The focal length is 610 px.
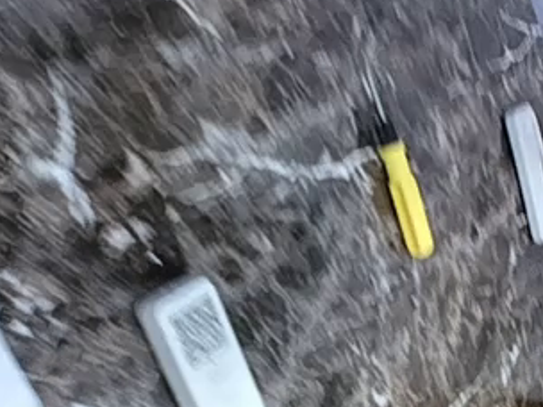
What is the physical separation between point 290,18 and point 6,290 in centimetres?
24.4

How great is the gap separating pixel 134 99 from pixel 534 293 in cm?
46.4

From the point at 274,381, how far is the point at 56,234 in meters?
0.153

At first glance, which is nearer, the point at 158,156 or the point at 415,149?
the point at 158,156

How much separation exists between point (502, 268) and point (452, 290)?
93mm

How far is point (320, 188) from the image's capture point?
1.255 feet

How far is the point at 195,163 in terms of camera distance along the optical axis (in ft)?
1.052

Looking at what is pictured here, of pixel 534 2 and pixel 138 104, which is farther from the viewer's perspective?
pixel 534 2

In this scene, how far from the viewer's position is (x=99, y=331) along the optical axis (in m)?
0.274

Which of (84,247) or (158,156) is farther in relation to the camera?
(158,156)

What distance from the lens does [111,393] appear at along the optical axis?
0.901 feet

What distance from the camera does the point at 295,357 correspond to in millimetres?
355

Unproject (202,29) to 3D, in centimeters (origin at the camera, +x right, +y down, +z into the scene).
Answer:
(-3.8, -9.8, 33.3)

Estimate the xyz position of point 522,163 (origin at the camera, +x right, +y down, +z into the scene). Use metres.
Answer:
(0.245, -0.034, 0.566)

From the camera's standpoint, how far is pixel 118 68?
0.294 m

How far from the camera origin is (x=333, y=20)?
41.2 cm

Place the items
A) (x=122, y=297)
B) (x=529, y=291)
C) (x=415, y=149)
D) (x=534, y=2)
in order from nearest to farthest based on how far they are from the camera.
(x=122, y=297)
(x=415, y=149)
(x=529, y=291)
(x=534, y=2)

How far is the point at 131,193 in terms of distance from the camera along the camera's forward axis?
0.293 m

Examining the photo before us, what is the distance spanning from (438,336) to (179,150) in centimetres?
26.1

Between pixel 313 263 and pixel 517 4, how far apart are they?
0.459 meters

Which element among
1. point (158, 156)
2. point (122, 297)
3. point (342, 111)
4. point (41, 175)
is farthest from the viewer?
point (342, 111)

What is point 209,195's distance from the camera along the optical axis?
1.064ft

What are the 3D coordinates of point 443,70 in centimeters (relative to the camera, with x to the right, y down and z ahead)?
(14.9, -11.1, 50.4)
